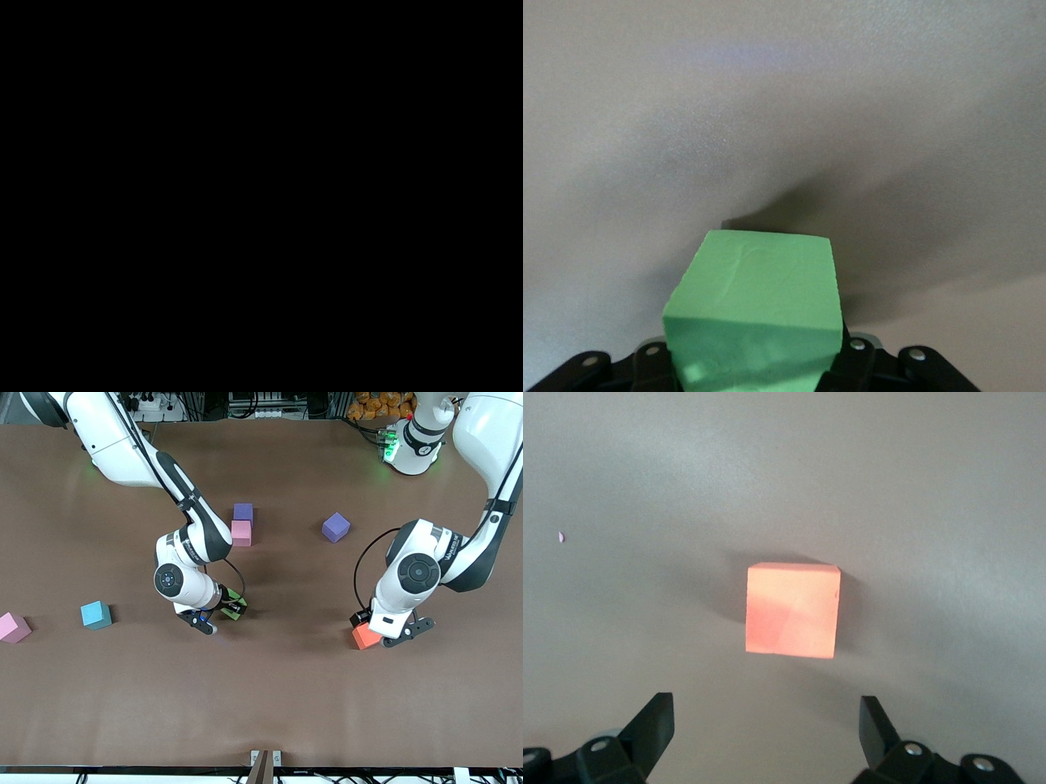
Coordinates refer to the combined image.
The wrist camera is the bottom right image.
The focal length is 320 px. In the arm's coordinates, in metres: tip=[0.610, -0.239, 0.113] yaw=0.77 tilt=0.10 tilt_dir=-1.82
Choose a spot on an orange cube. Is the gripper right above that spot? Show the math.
Orange cube: pixel (793, 610)
Where the gripper would land: (786, 643)
Offset right in the picture ~ 0.010 m
Offset up in the picture ~ 0.042 m
Picture right, in the arm's axes = (cos(yaw), sin(yaw)) = (cos(0.77), sin(0.77)) = (0.718, 0.696)
Picture up, in the arm's axes = (-sin(yaw), cos(yaw)) = (-0.696, 0.718)
Move = offset right * picture right + offset up * picture up = 0.010 * (0.718, 0.696) + 0.042 * (-0.696, 0.718) = (-0.022, 0.037) m
Target = tip + move = (0.610, -0.239) + (-0.022, 0.037) = (0.588, -0.202) m
Distance to move = sqrt((-0.022)**2 + 0.037**2) = 0.043 m
Lined up (within 0.02 m)? 0.043 >= 0.02, so no
